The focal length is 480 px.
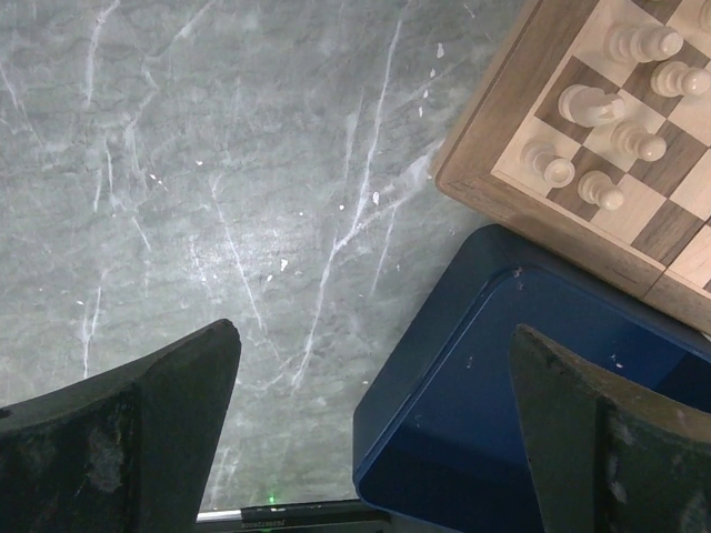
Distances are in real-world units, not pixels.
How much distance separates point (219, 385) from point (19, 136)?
208 millimetres

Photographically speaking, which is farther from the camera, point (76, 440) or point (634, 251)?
point (634, 251)

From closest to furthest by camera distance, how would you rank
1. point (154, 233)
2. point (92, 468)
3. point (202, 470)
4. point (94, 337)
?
point (92, 468) → point (202, 470) → point (154, 233) → point (94, 337)

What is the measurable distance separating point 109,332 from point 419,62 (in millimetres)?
246

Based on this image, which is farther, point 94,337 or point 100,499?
point 94,337

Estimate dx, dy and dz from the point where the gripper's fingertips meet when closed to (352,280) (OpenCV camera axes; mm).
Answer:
(-7, -10, 144)

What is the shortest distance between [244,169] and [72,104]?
0.289 feet

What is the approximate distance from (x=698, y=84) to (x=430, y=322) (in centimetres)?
17.2

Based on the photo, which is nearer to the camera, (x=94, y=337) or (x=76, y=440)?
(x=76, y=440)

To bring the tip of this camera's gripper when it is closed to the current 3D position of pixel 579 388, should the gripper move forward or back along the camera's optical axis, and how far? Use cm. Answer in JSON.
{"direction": "back", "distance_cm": 6.0}

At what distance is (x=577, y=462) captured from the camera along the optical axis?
90mm

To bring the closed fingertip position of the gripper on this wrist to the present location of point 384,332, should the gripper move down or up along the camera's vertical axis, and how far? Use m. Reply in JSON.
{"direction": "down", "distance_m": 0.024}

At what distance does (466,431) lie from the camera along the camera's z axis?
13.89 inches

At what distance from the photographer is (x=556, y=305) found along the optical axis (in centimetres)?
29.8

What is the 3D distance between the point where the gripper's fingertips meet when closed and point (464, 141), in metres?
0.124

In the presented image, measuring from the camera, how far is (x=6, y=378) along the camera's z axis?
327 mm

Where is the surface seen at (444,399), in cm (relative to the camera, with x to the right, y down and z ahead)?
(6.4, 9.4, 33.6)

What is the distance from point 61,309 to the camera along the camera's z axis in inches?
11.94

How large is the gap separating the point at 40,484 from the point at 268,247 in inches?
8.65

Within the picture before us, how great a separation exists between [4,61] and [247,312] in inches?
6.84

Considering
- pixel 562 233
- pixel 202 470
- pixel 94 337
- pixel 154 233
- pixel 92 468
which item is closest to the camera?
pixel 92 468

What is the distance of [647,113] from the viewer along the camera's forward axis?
8.79 inches

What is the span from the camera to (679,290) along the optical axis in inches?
10.48

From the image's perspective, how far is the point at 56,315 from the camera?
30.5cm

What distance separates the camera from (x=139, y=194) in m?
0.271

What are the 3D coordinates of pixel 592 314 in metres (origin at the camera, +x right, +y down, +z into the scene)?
(0.155, 0.031, 0.301)

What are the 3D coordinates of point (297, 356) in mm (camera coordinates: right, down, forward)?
(-38, 59, 319)
